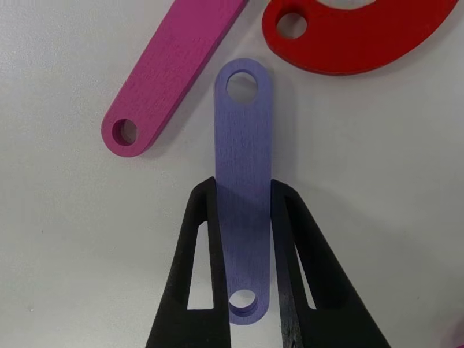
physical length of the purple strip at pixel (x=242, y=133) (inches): 3.5
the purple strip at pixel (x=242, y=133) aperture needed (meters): 0.017
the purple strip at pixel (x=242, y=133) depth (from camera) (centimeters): 11.3
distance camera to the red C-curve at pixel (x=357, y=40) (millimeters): 112
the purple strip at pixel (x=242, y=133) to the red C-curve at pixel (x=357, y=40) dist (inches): 1.7
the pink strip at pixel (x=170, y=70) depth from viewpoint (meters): 0.119
